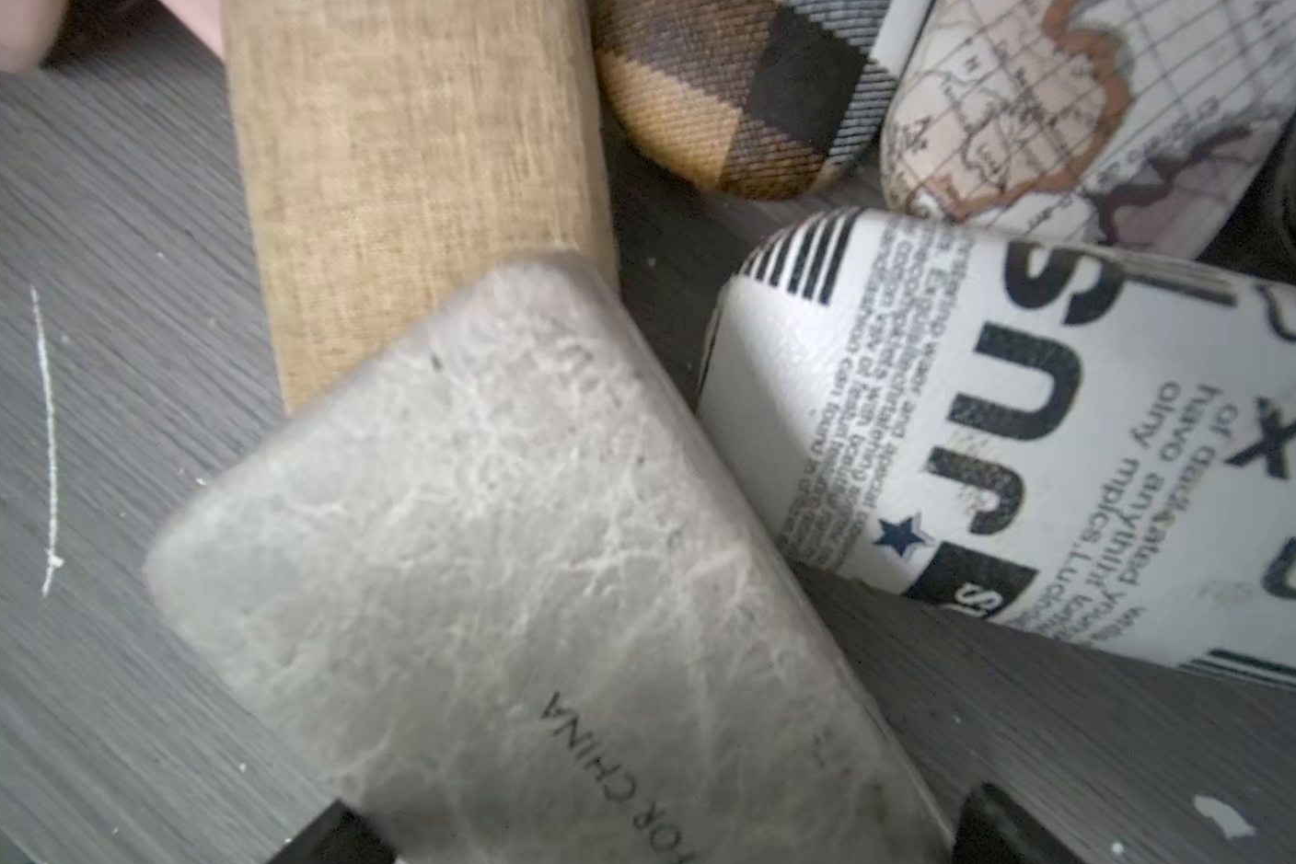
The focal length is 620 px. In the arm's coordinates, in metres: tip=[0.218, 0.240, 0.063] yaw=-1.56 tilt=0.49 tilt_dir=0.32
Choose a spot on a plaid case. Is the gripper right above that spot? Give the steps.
Plaid case: pixel (760, 5)
Going straight down, the gripper lands at: (696, 812)
Error right in the picture: about 0.007 m
Error up in the picture: about 0.123 m
Picture right, in the arm's axes = (cos(yaw), sin(yaw)) = (cos(-1.56), sin(-1.56)) = (0.011, -1.000)
Picture up, in the arm's axes = (-sin(yaw), cos(yaw)) = (1.000, 0.011)
Move = error right * picture right + error up * picture up = 0.007 * (0.011, -1.000) + 0.123 * (1.000, 0.011) = (0.123, -0.006) m
New position = tip + move = (0.218, 0.240) + (0.123, -0.006) = (0.341, 0.234) m
Distance to move = sqrt(0.123^2 + (-0.006)^2) = 0.123 m
Lined up (within 0.02 m)? 0.123 >= 0.02, so no
